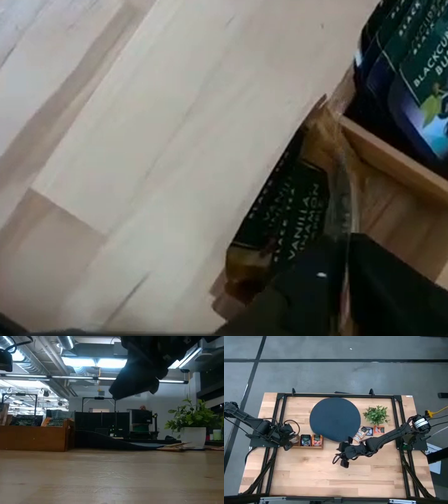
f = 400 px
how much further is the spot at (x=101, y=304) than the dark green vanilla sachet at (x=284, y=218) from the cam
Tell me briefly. About 0.087 m further away.
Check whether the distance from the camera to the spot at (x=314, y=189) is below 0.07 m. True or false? False.
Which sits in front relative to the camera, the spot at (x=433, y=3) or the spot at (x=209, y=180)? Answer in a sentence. I'd say the spot at (x=433, y=3).
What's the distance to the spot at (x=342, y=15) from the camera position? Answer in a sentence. That's 0.207 m.
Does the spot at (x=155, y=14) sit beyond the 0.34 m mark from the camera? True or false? False.
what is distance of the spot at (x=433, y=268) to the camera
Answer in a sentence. I'd estimate 0.149 m.
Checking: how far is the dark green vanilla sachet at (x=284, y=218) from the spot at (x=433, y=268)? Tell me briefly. Looks like 0.073 m.
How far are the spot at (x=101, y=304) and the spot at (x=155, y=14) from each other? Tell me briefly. Estimated: 0.151 m.
